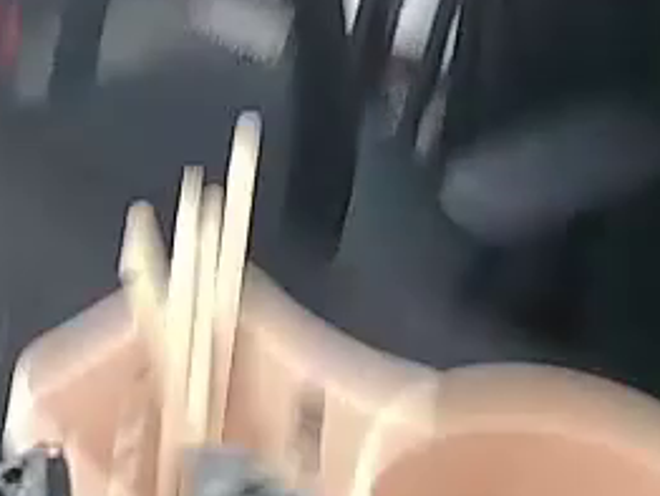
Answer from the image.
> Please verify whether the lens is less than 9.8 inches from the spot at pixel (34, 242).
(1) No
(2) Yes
1
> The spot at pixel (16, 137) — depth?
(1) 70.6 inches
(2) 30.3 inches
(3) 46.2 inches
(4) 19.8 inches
4
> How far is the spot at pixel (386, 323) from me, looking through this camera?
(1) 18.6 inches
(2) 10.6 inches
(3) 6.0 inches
1
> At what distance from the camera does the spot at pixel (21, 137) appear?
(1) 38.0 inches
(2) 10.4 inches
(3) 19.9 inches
3
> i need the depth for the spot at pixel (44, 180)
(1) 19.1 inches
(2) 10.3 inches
1
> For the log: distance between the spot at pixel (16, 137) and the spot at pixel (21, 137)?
0.1 inches
